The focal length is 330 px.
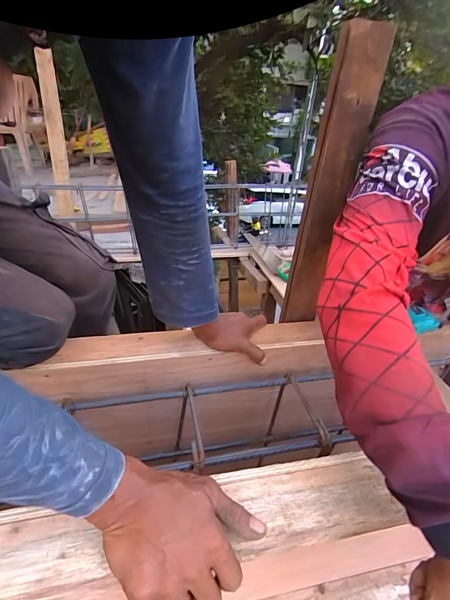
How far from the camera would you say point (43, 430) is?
253mm

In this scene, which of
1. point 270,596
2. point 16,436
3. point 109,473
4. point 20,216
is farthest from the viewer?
point 270,596

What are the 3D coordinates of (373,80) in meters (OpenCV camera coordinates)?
(0.201, -0.296, 0.449)

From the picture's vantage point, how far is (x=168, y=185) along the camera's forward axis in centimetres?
37.2

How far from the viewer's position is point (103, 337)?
521 millimetres

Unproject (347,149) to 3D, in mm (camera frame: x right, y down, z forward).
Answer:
(182, -224, 494)

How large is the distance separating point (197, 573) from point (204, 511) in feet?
0.135

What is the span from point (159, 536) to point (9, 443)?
0.138m

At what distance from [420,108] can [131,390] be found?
1.841 feet

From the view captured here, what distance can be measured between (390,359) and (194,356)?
1.019ft

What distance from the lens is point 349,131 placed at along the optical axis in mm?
483

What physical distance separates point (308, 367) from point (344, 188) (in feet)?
1.014

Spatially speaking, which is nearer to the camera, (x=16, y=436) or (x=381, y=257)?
(x=16, y=436)

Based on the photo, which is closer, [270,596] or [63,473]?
[63,473]

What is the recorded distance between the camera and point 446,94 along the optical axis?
439 mm

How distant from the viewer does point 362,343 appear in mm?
323

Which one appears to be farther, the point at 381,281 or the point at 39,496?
the point at 381,281

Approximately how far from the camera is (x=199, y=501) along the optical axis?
29.2 centimetres

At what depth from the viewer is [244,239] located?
6.494 ft

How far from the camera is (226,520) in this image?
11.65 inches

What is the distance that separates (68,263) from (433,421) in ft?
1.727

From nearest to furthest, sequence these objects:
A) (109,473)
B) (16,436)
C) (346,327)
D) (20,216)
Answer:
(16,436), (109,473), (346,327), (20,216)

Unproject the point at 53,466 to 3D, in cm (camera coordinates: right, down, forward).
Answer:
(-12.8, 12.4, 24.8)
